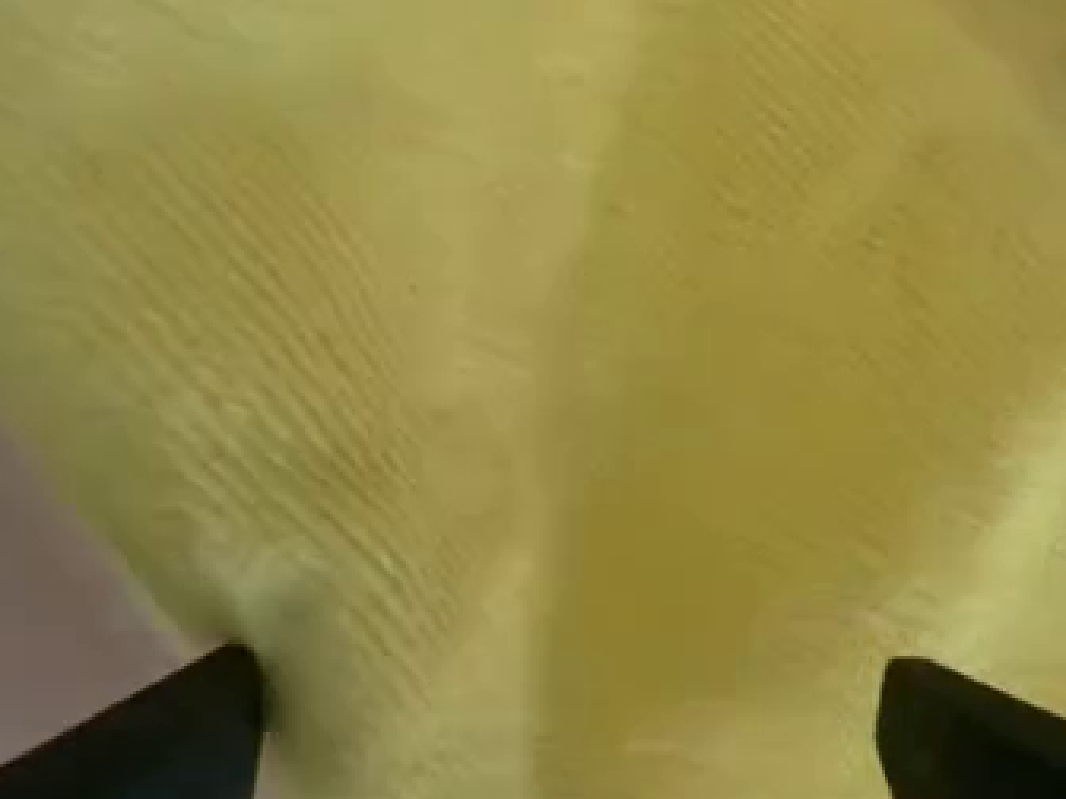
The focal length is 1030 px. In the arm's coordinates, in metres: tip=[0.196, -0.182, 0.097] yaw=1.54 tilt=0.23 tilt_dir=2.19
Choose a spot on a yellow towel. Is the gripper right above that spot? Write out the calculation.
Yellow towel: at (674, 480)
Where the gripper would land: (432, 507)
Offset right in the image ≈ 0.022 m
Offset up in the image ≈ 0.020 m
Image right, in the arm's axes = (cos(yaw), sin(yaw)) = (cos(1.54), sin(1.54)) = (0.031, 1.000)
Image up, in the arm's axes = (-sin(yaw), cos(yaw)) = (-1.000, 0.031)
Move = offset right * image right + offset up * image up = 0.022 * (0.031, 1.000) + 0.020 * (-1.000, 0.031) = (-0.019, 0.023) m
Target = tip + move = (0.196, -0.182) + (-0.019, 0.023) = (0.177, -0.159) m
Distance to move = sqrt((-0.019)^2 + 0.023^2) = 0.030 m
Lined up (within 0.02 m)? 0.030 >= 0.02, so no
